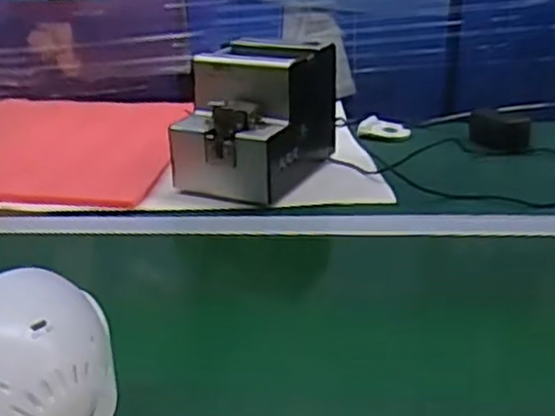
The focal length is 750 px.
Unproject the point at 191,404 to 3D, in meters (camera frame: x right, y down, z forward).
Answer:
(-0.149, 0.341, 1.293)

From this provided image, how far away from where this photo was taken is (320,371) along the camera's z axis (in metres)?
1.318

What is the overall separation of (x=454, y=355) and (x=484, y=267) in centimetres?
16.6

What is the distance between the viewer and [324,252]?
4.316 ft

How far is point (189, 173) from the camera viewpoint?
0.840 meters

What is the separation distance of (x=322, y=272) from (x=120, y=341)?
368 millimetres

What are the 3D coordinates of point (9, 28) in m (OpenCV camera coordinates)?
(-0.420, -0.282, 1.153)

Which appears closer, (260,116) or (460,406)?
(260,116)

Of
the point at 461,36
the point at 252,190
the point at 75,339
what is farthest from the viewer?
the point at 461,36

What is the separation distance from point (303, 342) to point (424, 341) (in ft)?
0.710

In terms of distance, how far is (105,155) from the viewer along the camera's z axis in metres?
1.039

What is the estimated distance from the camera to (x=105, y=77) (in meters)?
1.190

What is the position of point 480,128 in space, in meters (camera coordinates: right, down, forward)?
(0.271, -0.106, 1.009)

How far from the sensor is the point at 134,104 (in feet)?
3.817

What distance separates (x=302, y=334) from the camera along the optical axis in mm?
1318

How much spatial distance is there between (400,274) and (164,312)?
420 mm

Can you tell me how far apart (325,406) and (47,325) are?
991 millimetres

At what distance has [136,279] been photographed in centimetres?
126.1

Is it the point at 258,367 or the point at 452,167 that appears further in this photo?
the point at 258,367

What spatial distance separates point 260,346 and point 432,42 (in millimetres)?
585

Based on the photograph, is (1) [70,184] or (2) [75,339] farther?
(1) [70,184]

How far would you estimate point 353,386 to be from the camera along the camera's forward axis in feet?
4.338

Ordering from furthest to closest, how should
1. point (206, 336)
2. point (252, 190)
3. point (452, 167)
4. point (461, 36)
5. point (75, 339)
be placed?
point (206, 336) → point (461, 36) → point (452, 167) → point (252, 190) → point (75, 339)
